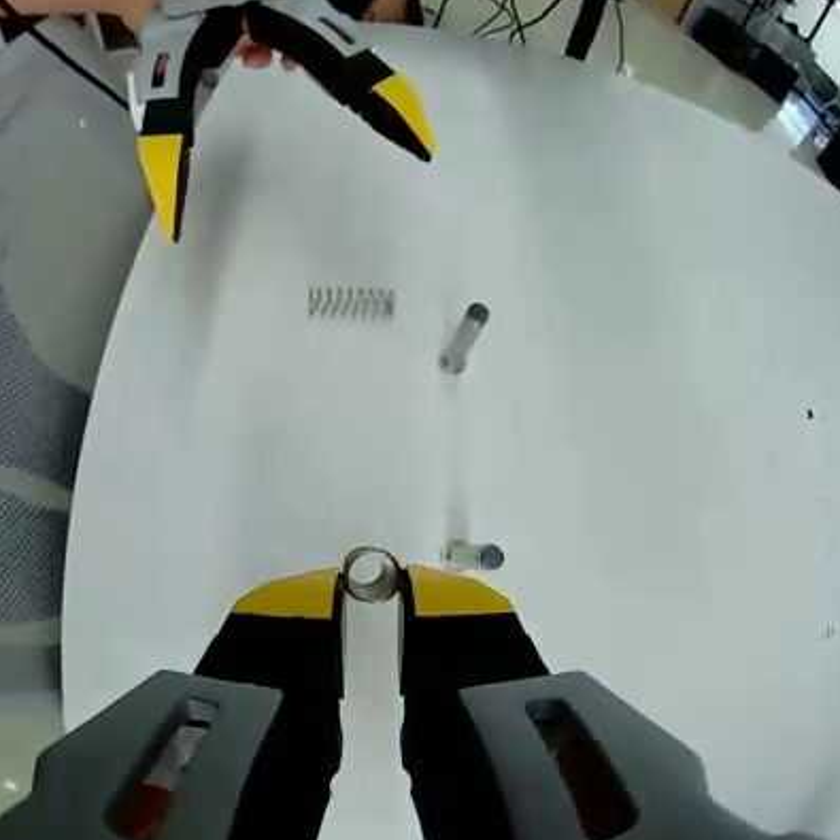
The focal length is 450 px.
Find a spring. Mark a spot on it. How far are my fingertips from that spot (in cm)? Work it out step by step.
Where the fingertips would meet: pixel (369, 581), depth: about 12.5 cm
Spring: pixel (330, 303), depth: about 27.2 cm
Forward = object depth - fingertip depth = 27.2 - 12.5 = 14.7 cm
Right of the fingertips: about -2.0 cm
Down from the fingertips: about -10.6 cm
Distance = sqrt(forward^2 + right^2 + down^2) = sqrt(14.7^2 + (-2.0)^2 + (-10.6)^2) = 18.2 cm
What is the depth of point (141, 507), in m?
0.220
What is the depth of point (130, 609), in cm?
19.7
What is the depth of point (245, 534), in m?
0.218
